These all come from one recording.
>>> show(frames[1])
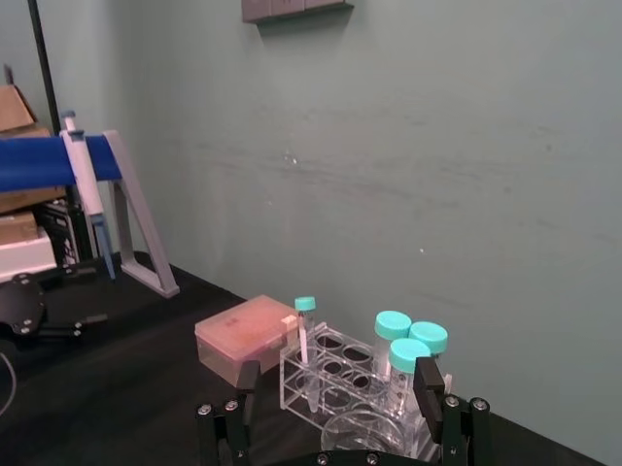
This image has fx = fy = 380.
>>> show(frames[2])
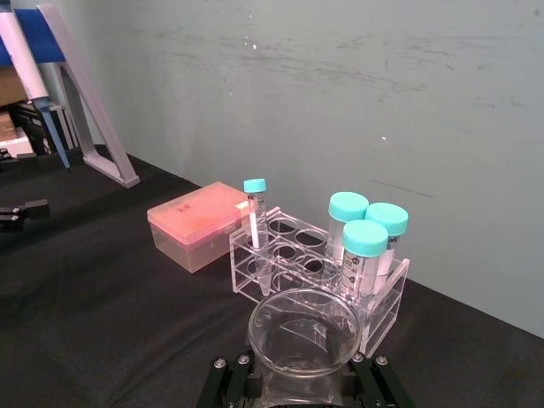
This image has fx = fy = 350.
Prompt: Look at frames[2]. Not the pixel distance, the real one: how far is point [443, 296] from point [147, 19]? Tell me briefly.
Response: Around 984mm.

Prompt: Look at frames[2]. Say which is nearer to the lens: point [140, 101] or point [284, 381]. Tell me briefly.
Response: Point [284, 381] is closer to the camera.

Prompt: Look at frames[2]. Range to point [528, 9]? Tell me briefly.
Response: Around 451mm.

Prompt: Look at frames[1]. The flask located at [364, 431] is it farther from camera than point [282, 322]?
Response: No.

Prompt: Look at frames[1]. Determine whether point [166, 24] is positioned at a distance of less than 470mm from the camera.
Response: No.

